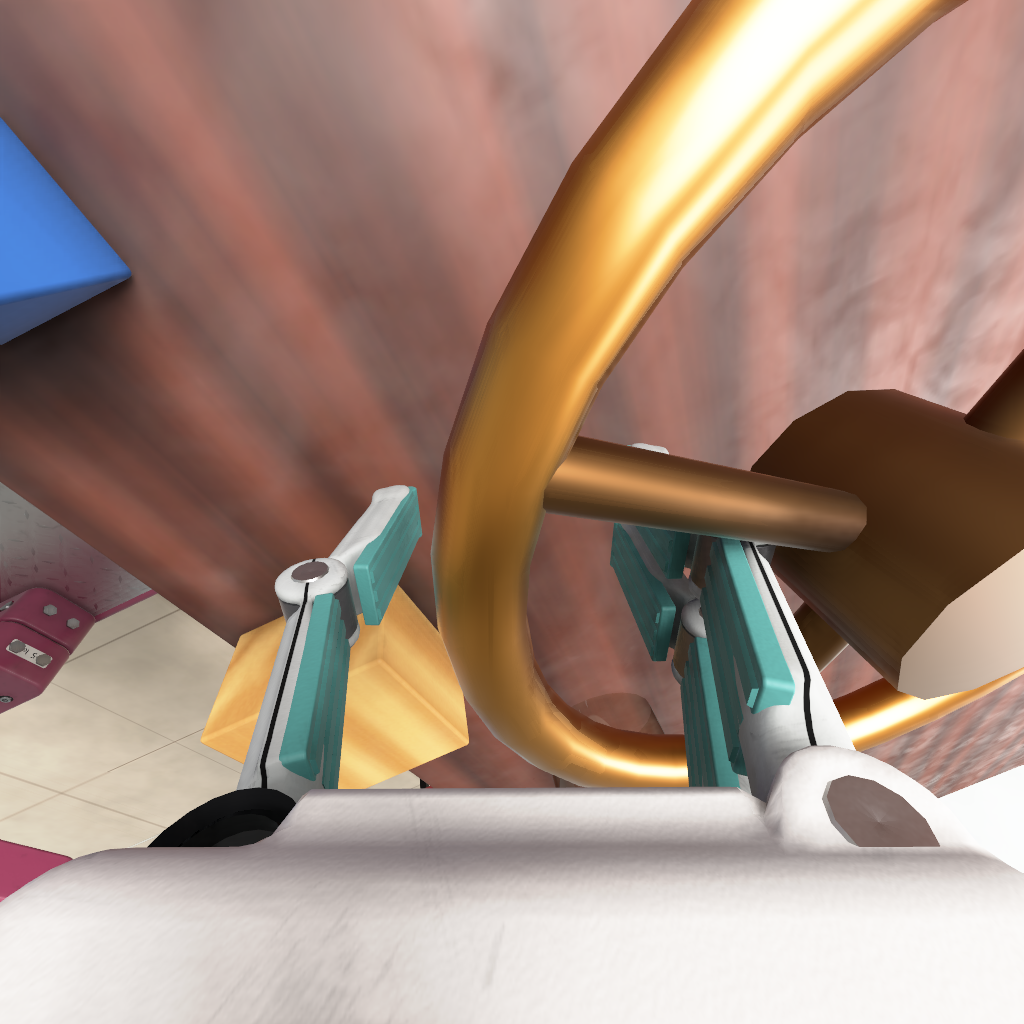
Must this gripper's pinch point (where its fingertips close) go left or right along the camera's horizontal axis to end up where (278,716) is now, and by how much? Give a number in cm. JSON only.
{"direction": "left", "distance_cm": 3.6}

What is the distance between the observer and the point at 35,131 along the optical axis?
119 mm

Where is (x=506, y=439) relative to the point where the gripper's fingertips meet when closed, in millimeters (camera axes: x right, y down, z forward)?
(-2, -15, -81)

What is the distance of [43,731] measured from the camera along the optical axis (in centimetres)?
128.9

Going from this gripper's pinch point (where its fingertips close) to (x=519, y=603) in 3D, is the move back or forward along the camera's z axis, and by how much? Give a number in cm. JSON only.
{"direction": "back", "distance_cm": 6.3}

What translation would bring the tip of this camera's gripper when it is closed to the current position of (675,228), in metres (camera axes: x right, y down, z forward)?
(0.014, -0.033, -0.090)

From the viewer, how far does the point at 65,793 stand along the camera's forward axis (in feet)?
4.82

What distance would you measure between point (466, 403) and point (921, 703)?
0.17 m

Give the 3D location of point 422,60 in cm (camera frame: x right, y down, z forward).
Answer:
(-2.7, -13.4, 12.7)

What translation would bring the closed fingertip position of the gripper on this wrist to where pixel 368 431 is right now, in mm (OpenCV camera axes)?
(-64, -41, 55)

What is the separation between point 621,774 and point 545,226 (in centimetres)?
12.0

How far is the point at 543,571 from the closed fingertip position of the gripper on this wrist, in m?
0.13

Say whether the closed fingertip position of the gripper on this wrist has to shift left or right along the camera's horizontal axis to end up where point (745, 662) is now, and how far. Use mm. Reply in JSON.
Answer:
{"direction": "right", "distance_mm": 29}

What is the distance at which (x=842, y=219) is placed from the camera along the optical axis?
0.18 metres

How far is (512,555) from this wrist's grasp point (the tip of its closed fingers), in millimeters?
71

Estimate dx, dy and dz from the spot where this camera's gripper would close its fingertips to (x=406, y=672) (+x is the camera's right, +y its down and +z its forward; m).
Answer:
(-0.051, 0.069, 0.068)

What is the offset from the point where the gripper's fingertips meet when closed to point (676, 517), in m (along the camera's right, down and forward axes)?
(0.023, -0.005, -0.066)

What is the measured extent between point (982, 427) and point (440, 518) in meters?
0.10

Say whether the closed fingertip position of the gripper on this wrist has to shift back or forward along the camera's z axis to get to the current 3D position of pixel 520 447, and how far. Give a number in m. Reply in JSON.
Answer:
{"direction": "back", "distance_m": 0.080}

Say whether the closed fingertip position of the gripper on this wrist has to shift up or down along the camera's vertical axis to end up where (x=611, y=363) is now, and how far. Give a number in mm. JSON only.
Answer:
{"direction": "up", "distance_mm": 23}
